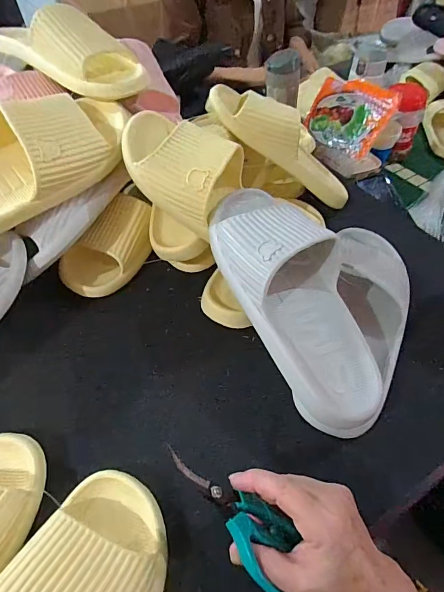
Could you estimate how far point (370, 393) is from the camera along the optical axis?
0.368 metres

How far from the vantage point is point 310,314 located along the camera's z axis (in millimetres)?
394

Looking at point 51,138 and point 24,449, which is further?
point 51,138

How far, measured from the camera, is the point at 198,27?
3.567 feet

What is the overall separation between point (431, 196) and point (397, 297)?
0.512 metres

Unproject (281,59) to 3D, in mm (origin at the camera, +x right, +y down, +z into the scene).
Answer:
(110, -439, 735)

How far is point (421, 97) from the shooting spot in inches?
33.24

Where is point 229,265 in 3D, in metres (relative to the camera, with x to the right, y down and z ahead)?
(0.008, -0.032, 0.410)

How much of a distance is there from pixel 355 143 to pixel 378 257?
13.95 inches

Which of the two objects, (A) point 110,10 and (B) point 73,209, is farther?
(A) point 110,10

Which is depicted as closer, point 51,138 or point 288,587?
point 288,587

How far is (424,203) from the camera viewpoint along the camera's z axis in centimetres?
80.2

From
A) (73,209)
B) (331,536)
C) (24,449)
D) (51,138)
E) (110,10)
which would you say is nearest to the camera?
(331,536)

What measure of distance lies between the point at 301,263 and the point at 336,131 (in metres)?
0.454

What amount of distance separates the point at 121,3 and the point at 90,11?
18.9 cm

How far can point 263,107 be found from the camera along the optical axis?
0.516 m

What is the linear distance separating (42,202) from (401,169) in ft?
2.542

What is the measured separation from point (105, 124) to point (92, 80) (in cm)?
5.4

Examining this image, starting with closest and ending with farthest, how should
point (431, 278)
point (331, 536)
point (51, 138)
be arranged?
point (331, 536) → point (51, 138) → point (431, 278)

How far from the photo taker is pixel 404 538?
1074mm

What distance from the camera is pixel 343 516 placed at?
28.5 cm

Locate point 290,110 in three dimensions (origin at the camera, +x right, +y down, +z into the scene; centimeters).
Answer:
(9.0, -24.3, 51.9)

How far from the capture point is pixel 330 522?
0.277 meters
